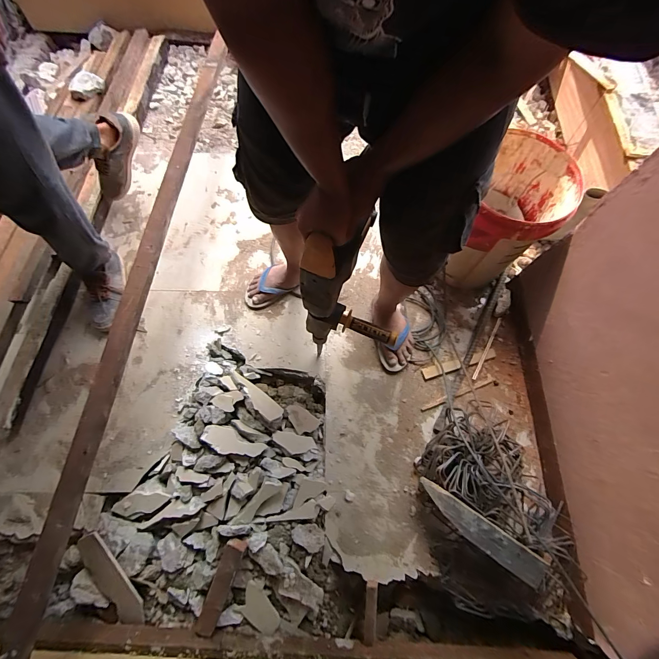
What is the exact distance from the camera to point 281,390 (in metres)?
1.03

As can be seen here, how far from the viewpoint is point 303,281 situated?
0.61 m

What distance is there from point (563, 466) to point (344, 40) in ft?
3.38

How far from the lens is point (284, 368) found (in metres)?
1.03

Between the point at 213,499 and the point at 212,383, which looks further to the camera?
the point at 212,383

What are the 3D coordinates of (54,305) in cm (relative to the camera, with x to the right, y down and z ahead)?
(-84.4, -7.3, 100.7)

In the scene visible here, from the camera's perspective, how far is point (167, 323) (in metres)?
1.08

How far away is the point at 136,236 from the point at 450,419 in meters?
1.24

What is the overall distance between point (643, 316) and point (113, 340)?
45.32 inches

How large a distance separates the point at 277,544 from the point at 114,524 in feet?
1.43

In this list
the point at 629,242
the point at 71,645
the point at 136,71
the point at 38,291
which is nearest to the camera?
the point at 629,242

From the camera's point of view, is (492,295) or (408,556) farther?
(492,295)

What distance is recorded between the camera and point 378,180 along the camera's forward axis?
502mm

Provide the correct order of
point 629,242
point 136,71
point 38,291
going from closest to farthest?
point 629,242 → point 38,291 → point 136,71

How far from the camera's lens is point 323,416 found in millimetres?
1001

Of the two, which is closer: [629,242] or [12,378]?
[629,242]

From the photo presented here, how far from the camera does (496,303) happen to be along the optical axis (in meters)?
1.09

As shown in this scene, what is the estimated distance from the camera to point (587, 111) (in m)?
1.29

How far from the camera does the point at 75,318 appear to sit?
1.05 m

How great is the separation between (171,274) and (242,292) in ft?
0.84

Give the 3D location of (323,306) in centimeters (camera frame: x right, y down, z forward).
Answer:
(-1.2, -4.7, 66.7)

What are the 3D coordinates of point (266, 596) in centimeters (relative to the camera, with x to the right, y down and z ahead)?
(-16.7, 70.6, 86.6)

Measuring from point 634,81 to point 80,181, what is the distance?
206.4 centimetres
